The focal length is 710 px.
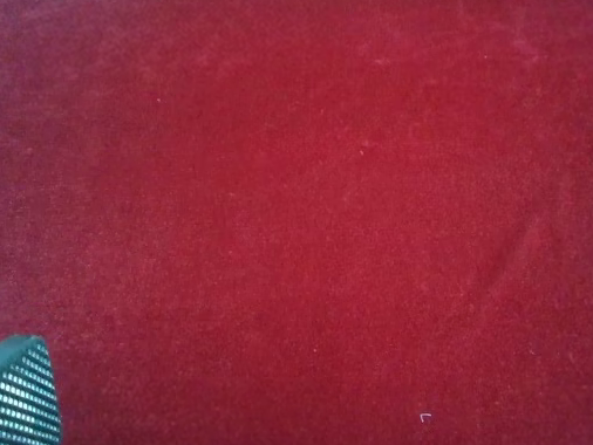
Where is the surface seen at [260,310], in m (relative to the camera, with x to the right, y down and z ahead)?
(-0.020, 0.049, 0.396)

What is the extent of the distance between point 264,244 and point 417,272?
0.090 meters

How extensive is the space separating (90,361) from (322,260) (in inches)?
5.34

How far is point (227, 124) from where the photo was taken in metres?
0.468

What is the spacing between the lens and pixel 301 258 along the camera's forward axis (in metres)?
0.412

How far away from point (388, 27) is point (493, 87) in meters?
0.090

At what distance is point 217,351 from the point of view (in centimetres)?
38.4

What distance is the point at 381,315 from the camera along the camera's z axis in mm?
389

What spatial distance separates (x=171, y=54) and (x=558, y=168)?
272 millimetres

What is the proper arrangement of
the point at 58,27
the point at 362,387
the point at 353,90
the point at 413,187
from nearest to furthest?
1. the point at 362,387
2. the point at 413,187
3. the point at 353,90
4. the point at 58,27

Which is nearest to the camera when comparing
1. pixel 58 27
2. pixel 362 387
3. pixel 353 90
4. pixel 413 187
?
pixel 362 387

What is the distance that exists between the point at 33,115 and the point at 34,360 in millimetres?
396

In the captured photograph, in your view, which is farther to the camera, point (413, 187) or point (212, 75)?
point (212, 75)

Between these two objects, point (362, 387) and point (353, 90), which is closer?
point (362, 387)

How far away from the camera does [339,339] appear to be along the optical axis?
0.384m

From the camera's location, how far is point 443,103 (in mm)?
467

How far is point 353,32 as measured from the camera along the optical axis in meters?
0.508

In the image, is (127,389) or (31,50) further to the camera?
(31,50)

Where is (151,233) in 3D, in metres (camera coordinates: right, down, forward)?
(-0.085, 0.007, 0.427)

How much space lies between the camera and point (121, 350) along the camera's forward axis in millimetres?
388

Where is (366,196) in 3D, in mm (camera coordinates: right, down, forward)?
(42, -16, 432)

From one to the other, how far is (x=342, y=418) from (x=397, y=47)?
0.264m

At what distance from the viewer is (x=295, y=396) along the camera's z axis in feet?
1.209
